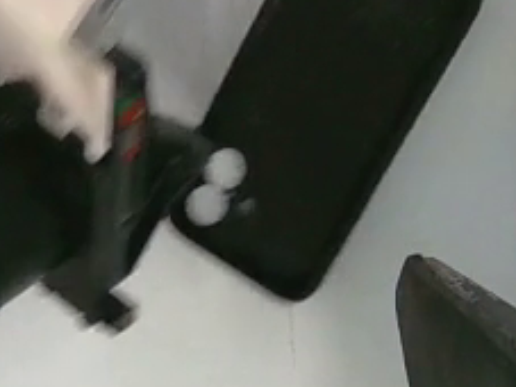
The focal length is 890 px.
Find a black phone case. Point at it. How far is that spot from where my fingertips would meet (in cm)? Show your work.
Where the fingertips would meet: pixel (179, 257), depth ~ 14.9 cm
Black phone case: pixel (364, 17), depth ~ 35.0 cm
Forward = object depth - fingertip depth = 35.0 - 14.9 = 20.1 cm
Right of the fingertips ~ 7.1 cm
Down from the fingertips ~ -7.2 cm
Total distance = sqrt(forward**2 + right**2 + down**2) = sqrt(20.1**2 + 7.1**2 + (-7.2)**2) = 22.5 cm
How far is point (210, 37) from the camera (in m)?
0.395
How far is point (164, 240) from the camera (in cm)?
40.6
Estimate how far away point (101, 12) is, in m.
0.224
